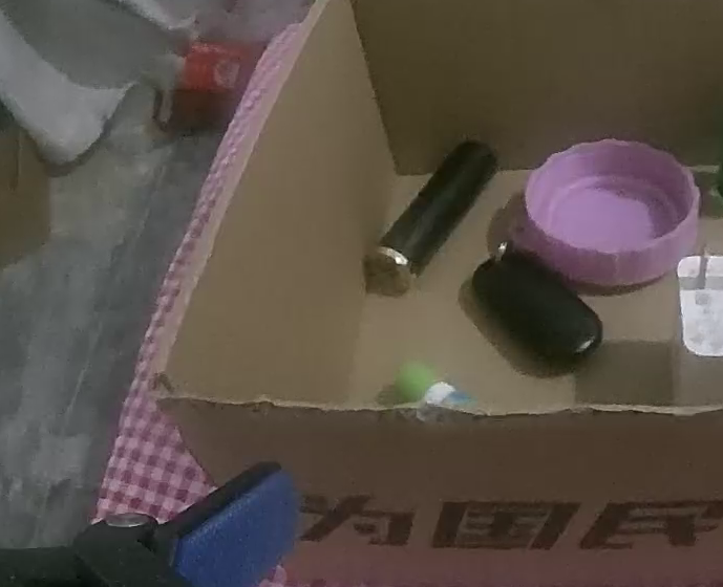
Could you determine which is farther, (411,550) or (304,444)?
(411,550)

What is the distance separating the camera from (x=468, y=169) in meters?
0.341

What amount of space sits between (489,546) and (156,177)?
1120mm

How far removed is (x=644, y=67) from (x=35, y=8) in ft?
3.560

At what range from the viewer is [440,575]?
22.3 cm

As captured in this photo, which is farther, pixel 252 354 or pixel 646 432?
pixel 252 354

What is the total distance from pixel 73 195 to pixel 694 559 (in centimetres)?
122.7

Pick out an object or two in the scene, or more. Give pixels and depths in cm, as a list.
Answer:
- black tube [436, 219]: 32.7 cm
- black case [535, 316]: 28.6 cm
- white charger [721, 305]: 22.7 cm
- purple lid [611, 214]: 32.1 cm
- open cardboard box [703, 502]: 16.6 cm

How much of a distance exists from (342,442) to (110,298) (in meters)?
0.966

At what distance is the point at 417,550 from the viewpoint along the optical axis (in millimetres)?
210

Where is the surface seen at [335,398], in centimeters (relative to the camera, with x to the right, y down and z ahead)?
(-1.0, 3.7, 28.2)

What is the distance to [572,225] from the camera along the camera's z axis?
0.321 metres

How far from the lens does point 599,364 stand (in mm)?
277

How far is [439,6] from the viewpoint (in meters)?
0.308

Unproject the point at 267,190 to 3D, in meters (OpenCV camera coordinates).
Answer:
(-0.029, -0.030, 0.234)

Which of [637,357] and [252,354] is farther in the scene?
[637,357]

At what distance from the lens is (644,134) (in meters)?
0.330

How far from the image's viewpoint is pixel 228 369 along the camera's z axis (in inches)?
7.99
